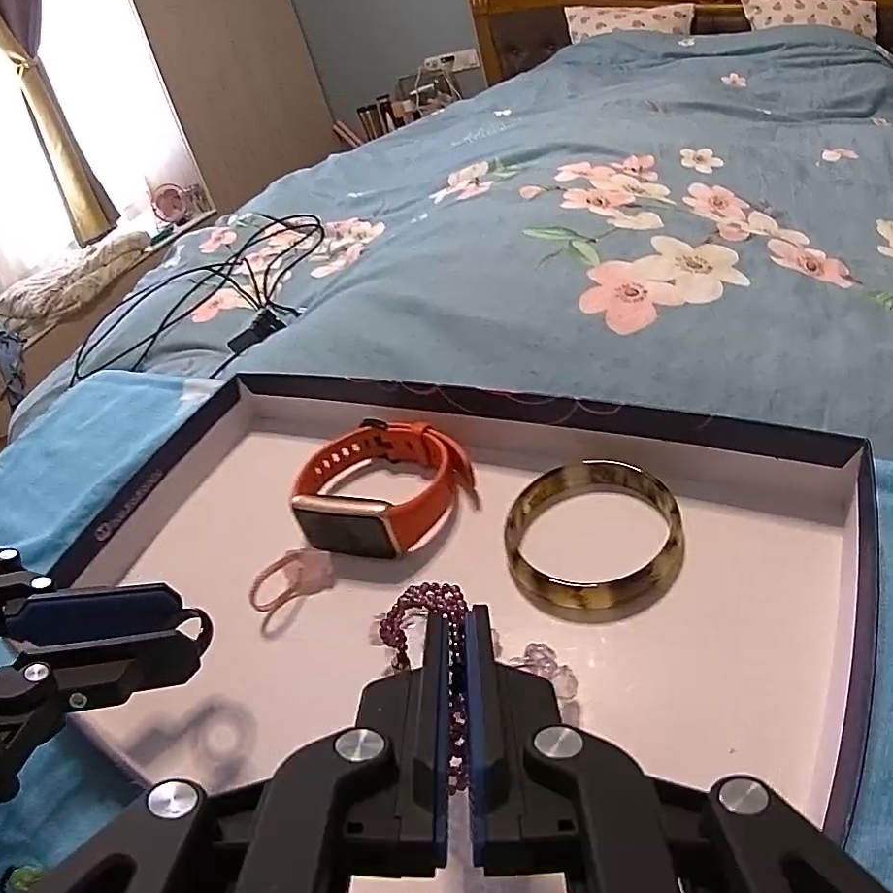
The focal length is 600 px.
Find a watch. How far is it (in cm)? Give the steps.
Location: (337, 522)
Opposite edges: (313, 546), (440, 430)
Apparent size = √((440 − 313)² + (546 − 430)²) = 172 px
Physical size ≈ 6.7 cm
Distance = focal length × physical size / apparent size = 600 × 6.7 / 172 = 23.4 cm
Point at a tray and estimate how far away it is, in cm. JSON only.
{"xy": [746, 667], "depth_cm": 15.4}
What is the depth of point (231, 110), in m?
2.050
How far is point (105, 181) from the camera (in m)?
1.977
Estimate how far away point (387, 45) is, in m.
2.075
